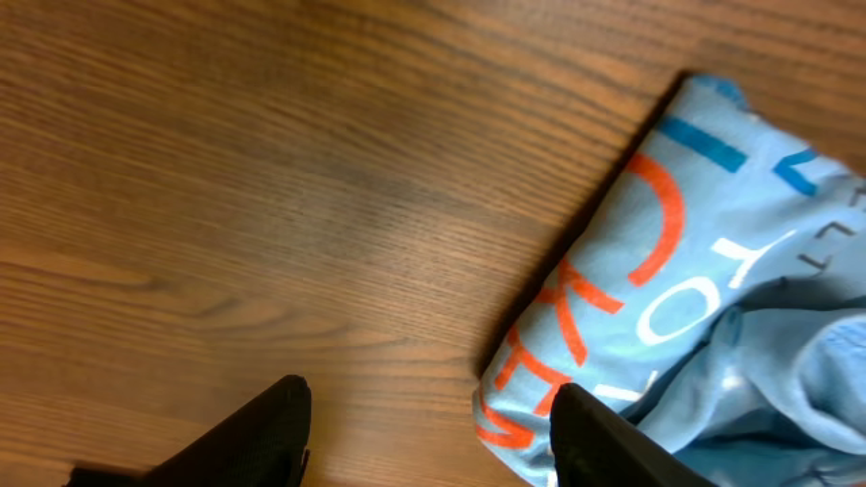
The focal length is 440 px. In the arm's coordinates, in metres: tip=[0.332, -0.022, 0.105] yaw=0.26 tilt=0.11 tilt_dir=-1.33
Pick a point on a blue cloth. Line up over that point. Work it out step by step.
Blue cloth: at (725, 227)
Going straight down, the gripper lands at: (433, 181)
Error right in the image ~ 0.113 m
Error up in the image ~ -0.005 m
Image right, in the arm's axes = (cos(yaw), sin(yaw)) = (cos(0.26), sin(0.26)) = (0.966, 0.257)
Image up, in the arm's axes = (-sin(yaw), cos(yaw)) = (-0.257, 0.966)
Move = error right * image right + error up * image up = 0.113 * (0.966, 0.257) + (-0.005) * (-0.257, 0.966) = (0.110, 0.024) m
Goal = tip + move = (0.332, -0.022) + (0.110, 0.024) = (0.442, 0.002) m
Distance to move = sqrt(0.110**2 + 0.024**2) = 0.113 m
Already lined up (within 0.02 m)? 0.113 >= 0.02, so no
